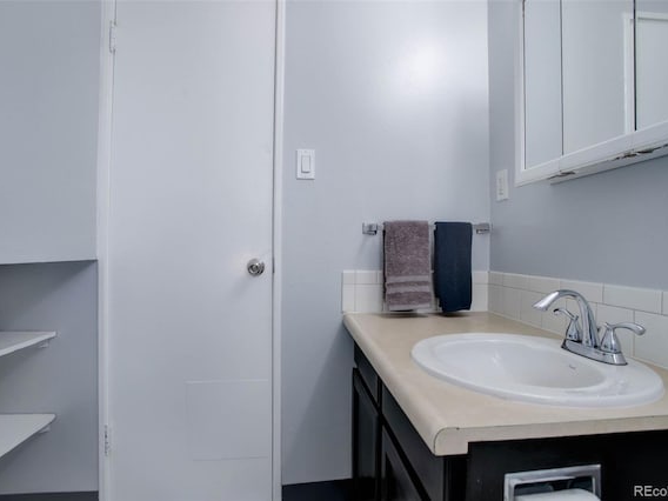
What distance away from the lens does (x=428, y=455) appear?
1.79 feet

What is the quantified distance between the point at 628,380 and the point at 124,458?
1.57 meters

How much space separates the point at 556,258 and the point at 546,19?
76cm

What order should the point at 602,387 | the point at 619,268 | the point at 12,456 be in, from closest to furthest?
the point at 602,387, the point at 619,268, the point at 12,456

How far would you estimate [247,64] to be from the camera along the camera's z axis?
49.2 inches

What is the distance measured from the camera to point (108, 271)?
1.21m

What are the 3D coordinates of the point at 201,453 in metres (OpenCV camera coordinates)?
(-0.51, 0.78, 1.23)

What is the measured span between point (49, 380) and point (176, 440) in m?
0.51

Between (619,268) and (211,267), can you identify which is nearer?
(619,268)

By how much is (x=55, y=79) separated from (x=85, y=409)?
114 centimetres

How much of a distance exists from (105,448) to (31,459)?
0.88 ft

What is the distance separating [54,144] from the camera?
102cm

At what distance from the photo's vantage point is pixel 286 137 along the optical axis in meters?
1.24

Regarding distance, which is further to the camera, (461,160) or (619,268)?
(461,160)

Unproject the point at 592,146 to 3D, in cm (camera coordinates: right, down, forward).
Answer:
(65, -26, 81)

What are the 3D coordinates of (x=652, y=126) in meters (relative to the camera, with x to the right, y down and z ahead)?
(0.66, -0.26, 0.66)

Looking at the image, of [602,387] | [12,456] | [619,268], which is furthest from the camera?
[12,456]

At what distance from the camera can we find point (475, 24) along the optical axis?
1323 millimetres

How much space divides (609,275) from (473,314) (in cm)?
50

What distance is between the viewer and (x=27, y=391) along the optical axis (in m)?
1.18

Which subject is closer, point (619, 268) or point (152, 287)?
point (619, 268)

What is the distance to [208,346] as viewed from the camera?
4.05 ft

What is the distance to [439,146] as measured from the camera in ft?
4.28
